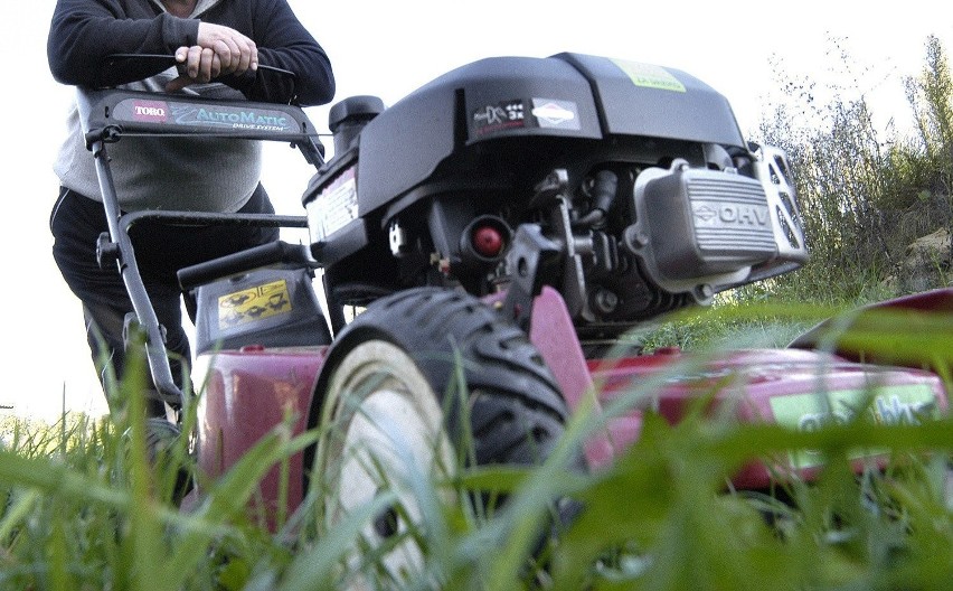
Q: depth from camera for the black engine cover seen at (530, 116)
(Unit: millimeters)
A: About 1157 mm from the camera.
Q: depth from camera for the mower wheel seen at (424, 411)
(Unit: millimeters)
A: About 939 mm from the camera.
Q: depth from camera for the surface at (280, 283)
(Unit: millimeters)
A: About 1515 mm from the camera.
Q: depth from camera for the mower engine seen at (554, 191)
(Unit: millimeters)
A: About 1168 mm from the camera.
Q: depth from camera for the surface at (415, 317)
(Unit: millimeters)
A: About 965 mm from the camera.
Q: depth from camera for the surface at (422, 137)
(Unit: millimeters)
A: About 1197 mm from the camera.
